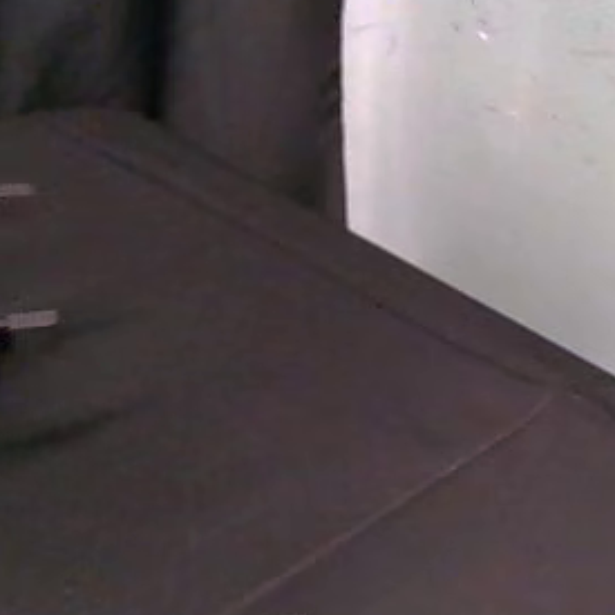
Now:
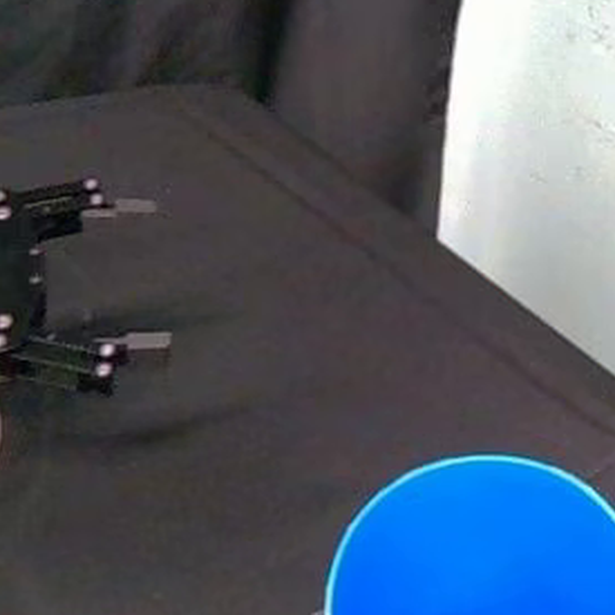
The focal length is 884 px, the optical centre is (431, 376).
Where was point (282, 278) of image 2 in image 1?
[184, 275]
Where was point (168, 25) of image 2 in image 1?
[46, 48]
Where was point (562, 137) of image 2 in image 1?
[460, 127]
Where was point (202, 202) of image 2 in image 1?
[95, 213]
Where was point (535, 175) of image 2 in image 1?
[439, 170]
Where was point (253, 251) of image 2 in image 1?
[152, 253]
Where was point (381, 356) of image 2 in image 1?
[292, 337]
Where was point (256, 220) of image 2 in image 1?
[152, 224]
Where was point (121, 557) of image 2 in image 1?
[28, 559]
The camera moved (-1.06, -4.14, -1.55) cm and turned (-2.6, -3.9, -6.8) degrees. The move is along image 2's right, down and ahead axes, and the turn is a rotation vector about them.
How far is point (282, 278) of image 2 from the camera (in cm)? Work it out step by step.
Match in image 1: (184, 275)
Lens distortion: small
Corrected for the turn = (184, 275) rotated by (2.6, 3.9, 6.8) degrees = (262, 211)
Shift in y = 211 - 278 = -67 px
Pixels from centre = 211 - 376 = -165 px
Depth = (focal length × move down - pixels from centre × move ahead) / shift = (884 × (-4.14) - (-165) × (-1.55)) / (-67) = (-3659.76 - 255.75) / (-67) = -3915.51 / (-67) = 58.4 cm
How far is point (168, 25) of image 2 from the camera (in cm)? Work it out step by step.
Match in image 1: (46, 48)
Lens distortion: small
Corrected for the turn = (46, 48) rotated by (2.6, 3.9, 6.8) degrees = (152, -29)
Shift in y = -29 - 25 = -54 px
Pixels from centre = -29 - 376 = -405 px
Depth = (focal length × move down - pixels from centre × move ahead) / shift = (884 × (-4.14) - (-405) × (-1.55)) / (-54) = (-3659.76 - 627.75) / (-54) = -4287.51 / (-54) = 79.4 cm
